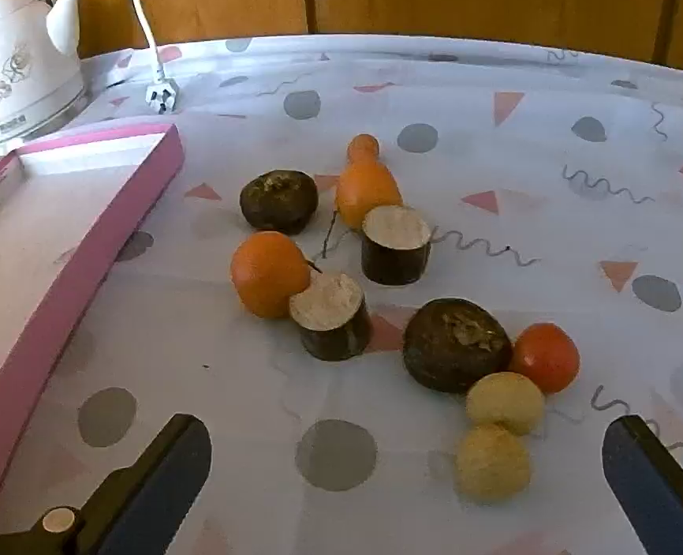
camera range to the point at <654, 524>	6.8 cm
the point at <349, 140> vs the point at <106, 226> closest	the point at <106, 226>
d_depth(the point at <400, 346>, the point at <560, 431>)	4.1 cm
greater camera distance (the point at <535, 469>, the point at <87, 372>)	the point at <87, 372>
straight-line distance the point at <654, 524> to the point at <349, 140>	32.6 cm
